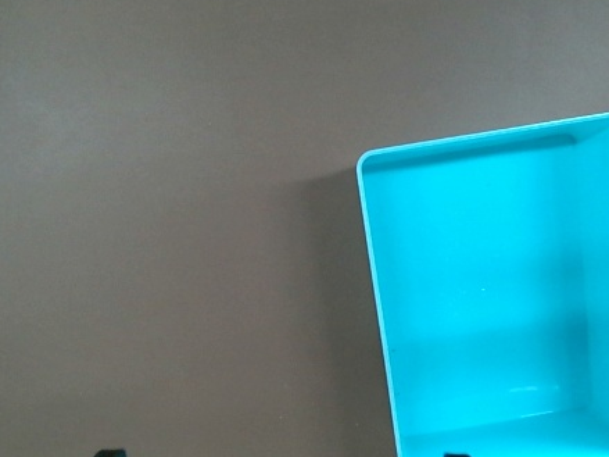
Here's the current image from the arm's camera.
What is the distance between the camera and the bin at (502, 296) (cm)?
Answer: About 55.1cm.
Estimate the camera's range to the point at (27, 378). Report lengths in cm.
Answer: The camera is 56.7cm from the point at (27, 378).
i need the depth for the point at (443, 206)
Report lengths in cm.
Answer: About 54.3cm.
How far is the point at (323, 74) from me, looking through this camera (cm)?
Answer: About 53.2cm from the camera.
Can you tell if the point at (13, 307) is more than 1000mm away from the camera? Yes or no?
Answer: no
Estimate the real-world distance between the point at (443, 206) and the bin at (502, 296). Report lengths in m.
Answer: The distance is about 0.115m.
